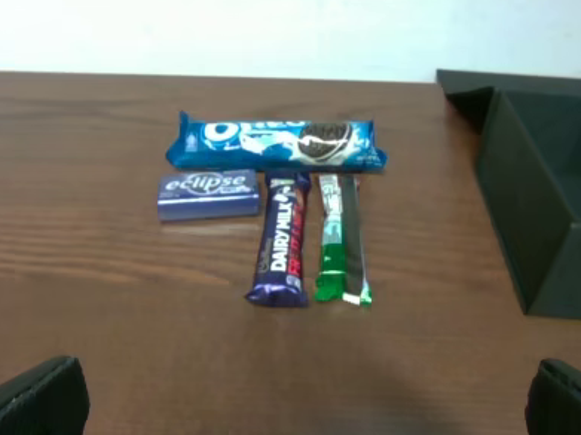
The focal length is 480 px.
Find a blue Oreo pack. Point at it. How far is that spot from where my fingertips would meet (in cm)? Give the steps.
Where the fingertips would meet: pixel (299, 384), depth: about 9.5 cm
Blue Oreo pack: pixel (308, 146), depth: about 40.9 cm
Ahead = object depth - fingertip depth = 40.9 - 9.5 = 31.4 cm
Right of the fingertips: about 0.4 cm
Down from the fingertips: about -9.1 cm
Distance = sqrt(ahead^2 + right^2 + down^2) = sqrt(31.4^2 + 0.4^2 + (-9.1)^2) = 32.7 cm
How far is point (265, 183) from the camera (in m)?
0.41
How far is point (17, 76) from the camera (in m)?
0.60
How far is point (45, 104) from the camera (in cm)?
53.9
